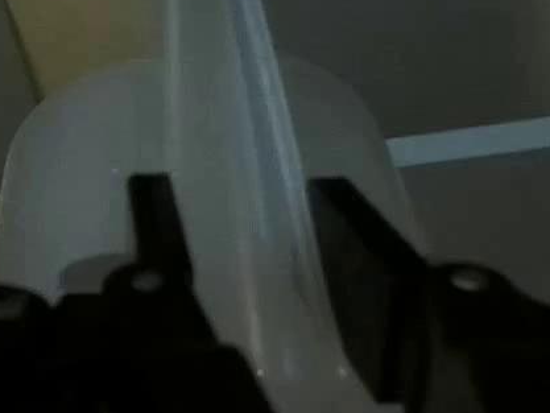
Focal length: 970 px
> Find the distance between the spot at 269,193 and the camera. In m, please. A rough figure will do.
0.19 metres
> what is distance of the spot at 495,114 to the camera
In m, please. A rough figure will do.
0.55 metres
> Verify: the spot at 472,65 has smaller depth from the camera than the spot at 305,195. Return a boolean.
false
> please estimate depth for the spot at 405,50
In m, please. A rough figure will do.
0.52 metres
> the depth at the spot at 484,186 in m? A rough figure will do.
0.33 metres
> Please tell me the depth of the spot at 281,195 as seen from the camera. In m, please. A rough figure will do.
0.19 metres
